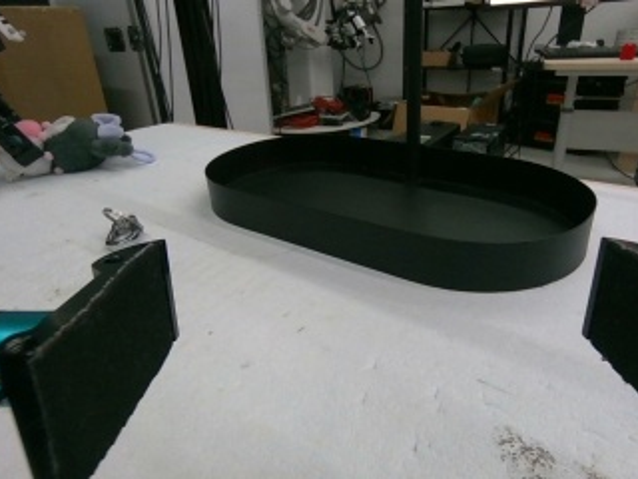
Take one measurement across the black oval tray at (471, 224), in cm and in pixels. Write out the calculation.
True size ~ 24.8 cm
Opposite edges: (208, 185), (586, 239)
Size in pixels = sqrt((586 - 208)**2 + (239 - 185)**2) = 382 px
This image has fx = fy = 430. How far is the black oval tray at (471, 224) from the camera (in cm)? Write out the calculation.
Depth = focal length * true size / size in pixels = 430 * 24.8 / 382 = 27.9 cm
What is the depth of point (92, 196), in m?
0.39
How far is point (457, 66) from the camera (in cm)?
274.8
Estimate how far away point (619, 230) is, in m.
0.28
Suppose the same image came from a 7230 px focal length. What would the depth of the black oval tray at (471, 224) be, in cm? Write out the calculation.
Depth = focal length * true size / size in pixels = 7230 * 24.8 / 382 = 469.4 cm
